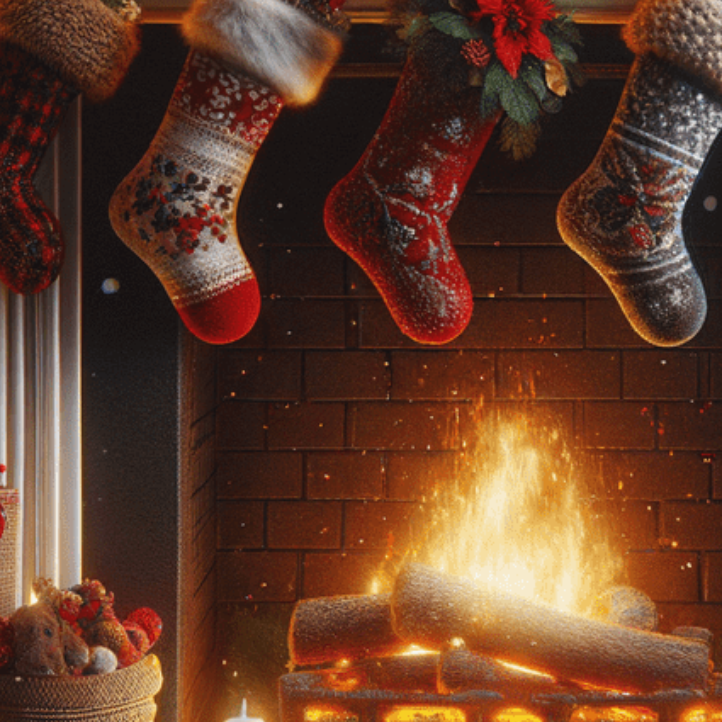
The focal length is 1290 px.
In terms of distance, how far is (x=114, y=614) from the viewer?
9.09 ft

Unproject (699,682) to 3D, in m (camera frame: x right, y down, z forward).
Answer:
(0.71, 0.66, 2.77)

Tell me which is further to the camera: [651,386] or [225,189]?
[651,386]

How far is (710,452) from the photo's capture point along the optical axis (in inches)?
121

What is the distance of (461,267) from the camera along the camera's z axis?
9.38ft

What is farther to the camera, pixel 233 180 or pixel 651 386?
pixel 651 386

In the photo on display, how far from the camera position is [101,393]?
2797 mm

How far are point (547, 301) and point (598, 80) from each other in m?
0.54

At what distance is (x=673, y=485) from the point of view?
310 cm

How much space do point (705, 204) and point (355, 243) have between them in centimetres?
87

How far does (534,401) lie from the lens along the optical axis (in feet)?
10.2

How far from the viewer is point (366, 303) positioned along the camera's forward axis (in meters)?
3.09

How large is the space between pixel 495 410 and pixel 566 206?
719 mm

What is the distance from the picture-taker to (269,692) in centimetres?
316

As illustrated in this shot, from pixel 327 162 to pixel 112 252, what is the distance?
1.75 feet

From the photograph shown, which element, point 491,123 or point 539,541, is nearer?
point 491,123

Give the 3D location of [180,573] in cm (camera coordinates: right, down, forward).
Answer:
(-37, 43, 284)

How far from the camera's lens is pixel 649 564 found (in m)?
3.12

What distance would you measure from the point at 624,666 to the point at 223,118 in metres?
1.40

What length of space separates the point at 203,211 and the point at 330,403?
30.1 inches

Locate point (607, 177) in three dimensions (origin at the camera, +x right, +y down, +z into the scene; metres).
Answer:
(0.48, -0.35, 2.46)
